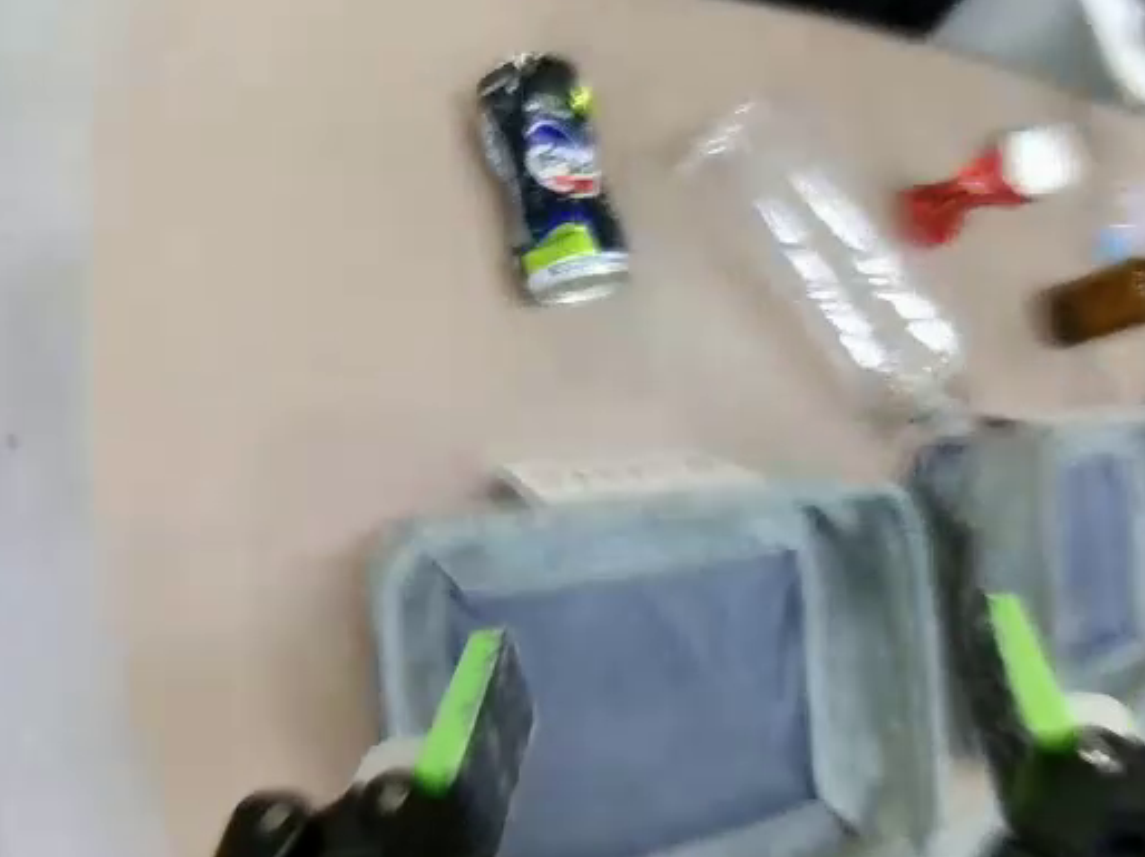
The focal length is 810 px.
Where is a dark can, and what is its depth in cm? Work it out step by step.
Pixel: (535, 105)
Edges: (505, 189), (600, 167)
Size in pixels = sqrt((600 - 505)**2 + (189 - 167)**2) = 98 px
Physical size ~ 5.3 cm
Distance from the camera = focal length * physical size / size in pixels = 810 * 5.3 / 98 = 43.8 cm
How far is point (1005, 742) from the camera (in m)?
0.10
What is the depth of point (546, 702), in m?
0.39
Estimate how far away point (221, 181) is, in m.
0.39
